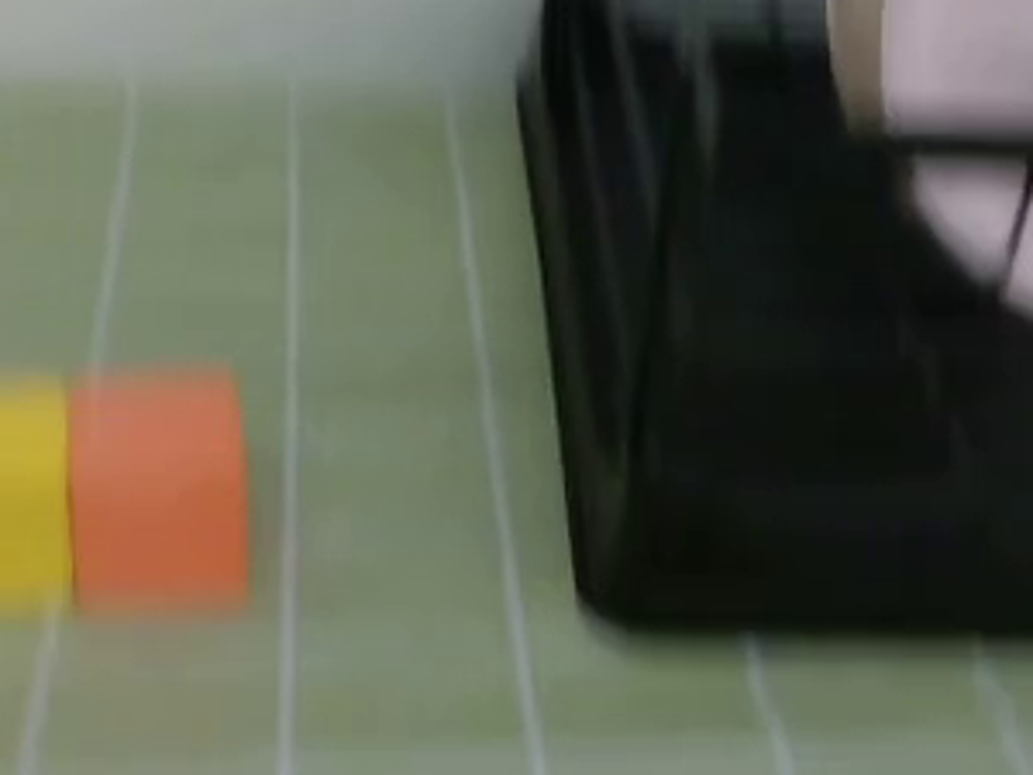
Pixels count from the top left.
The real width of the orange block at (153,439) is roughly 3.5 cm.
End to end, the orange block at (153,439) spans about 5.0 cm.
From the viewpoint of this photo, the orange block at (153,439) is 43.7 cm away.
